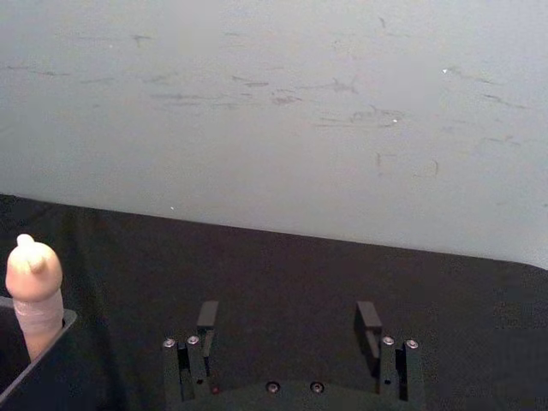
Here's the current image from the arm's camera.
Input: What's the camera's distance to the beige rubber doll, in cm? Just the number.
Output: 11.6
